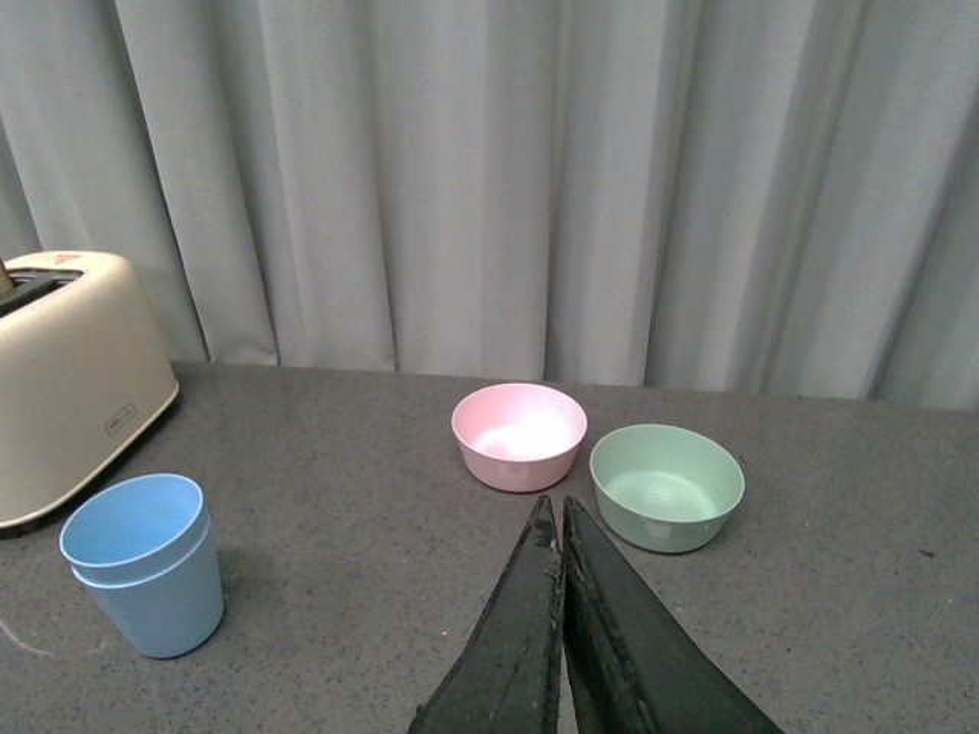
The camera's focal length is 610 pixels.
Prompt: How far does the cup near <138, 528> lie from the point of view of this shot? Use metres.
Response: 0.381 metres, roughly.

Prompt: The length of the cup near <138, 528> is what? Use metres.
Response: Approximately 0.114 metres.

